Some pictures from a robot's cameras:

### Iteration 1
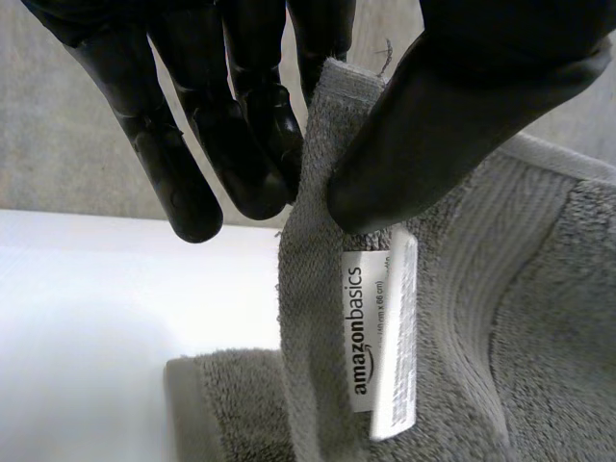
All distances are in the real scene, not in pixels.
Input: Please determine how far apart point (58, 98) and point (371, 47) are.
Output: About 19.1 inches.
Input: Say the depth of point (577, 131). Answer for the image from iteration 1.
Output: About 36.4 inches.
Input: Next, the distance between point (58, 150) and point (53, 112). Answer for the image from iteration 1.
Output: About 2.0 inches.

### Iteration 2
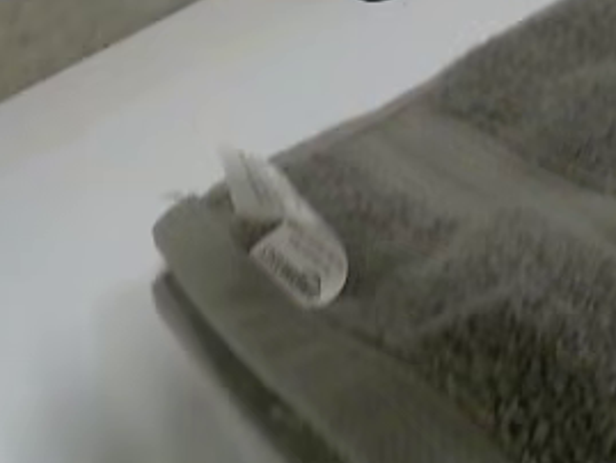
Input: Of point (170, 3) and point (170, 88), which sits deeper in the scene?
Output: Point (170, 3).
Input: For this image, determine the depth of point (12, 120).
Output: About 23.2 inches.
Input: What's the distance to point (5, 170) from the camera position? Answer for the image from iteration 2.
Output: About 20.7 inches.
